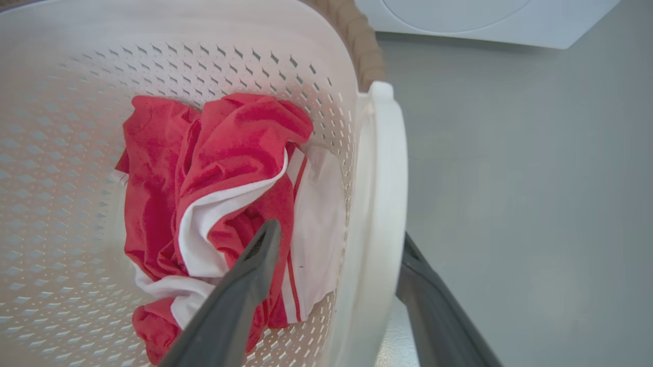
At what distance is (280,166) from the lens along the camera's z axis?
138 mm

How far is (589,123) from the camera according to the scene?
0.202 metres

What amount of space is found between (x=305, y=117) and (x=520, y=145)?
0.184m

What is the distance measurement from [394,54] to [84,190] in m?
0.310

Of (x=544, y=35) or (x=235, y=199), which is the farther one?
(x=544, y=35)

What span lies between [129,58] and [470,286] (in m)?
0.315

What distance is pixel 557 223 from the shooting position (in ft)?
0.651

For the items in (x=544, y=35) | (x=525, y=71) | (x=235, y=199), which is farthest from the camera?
(x=525, y=71)

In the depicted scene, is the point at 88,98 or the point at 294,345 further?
the point at 88,98

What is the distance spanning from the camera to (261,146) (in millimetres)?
144

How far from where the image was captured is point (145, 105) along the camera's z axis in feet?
0.672

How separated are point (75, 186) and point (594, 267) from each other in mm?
444

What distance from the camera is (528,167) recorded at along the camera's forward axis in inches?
8.13

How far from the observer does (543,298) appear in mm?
194

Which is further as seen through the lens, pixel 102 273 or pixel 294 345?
pixel 102 273

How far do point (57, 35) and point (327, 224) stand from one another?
219 millimetres

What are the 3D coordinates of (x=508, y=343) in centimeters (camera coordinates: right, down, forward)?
(14.7, 13.0, 19.5)

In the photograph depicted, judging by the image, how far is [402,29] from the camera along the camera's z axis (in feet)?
0.644

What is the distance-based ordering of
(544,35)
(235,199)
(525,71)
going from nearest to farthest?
(235,199), (544,35), (525,71)

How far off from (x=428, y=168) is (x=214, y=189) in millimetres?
170

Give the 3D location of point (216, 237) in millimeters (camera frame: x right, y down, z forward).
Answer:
(-62, 31, 143)

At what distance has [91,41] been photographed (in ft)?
0.529

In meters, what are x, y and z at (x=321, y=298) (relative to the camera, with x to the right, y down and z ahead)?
(-0.003, 0.079, 0.170)
